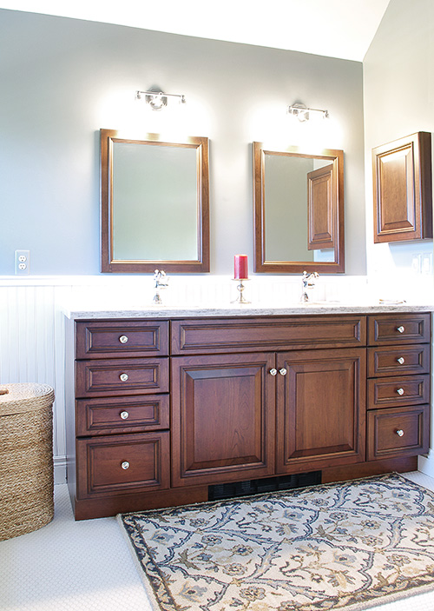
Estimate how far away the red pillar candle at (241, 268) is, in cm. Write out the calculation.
Edges: (241, 254), (241, 280)
True size ≈ 13.5 cm
Apparent size = 280 - 254 = 26 px
Focal length ≈ 510 px
Distance from the camera = focal length * true size / apparent size = 510 * 13.5 / 26 = 264.8 cm
